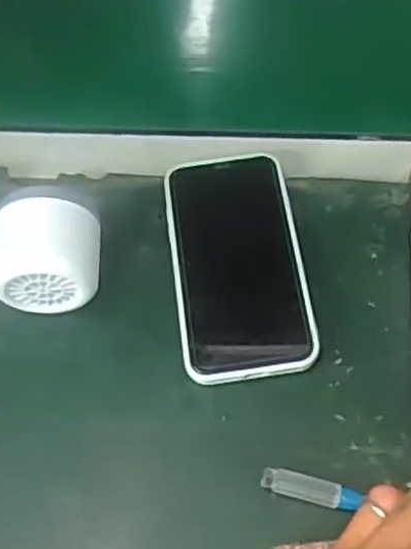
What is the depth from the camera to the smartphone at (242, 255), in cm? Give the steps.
Edges: (223, 157), (256, 379)
True span across the line of sight: about 13.2 cm
Apparent span = sqrt((256 - 223)^2 + (379 - 157)^2) = 224 px
Focal length: about 710 px
Distance from the camera = focal length * true span / apparent span = 710 * 13.2 / 224 = 41.8 cm
